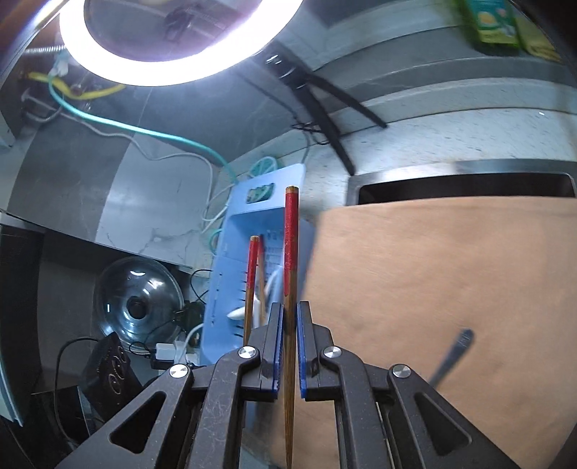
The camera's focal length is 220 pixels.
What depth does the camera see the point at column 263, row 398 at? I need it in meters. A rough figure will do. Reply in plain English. The point at column 263, row 398 is at a depth of 0.07 meters.
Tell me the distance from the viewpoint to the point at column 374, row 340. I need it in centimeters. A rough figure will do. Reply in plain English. The z-distance from the camera to the point at column 374, row 340 is 20 centimeters.
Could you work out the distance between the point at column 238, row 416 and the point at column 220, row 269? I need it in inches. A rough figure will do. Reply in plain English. The distance from the point at column 238, row 416 to the point at column 220, row 269 is 14 inches.
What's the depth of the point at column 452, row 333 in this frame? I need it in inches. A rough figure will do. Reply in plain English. The distance from the camera to the point at column 452, row 333 is 6 inches.
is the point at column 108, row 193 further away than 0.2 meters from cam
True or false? true
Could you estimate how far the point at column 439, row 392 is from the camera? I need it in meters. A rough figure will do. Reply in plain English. The point at column 439, row 392 lies at roughly 0.14 meters from the camera.
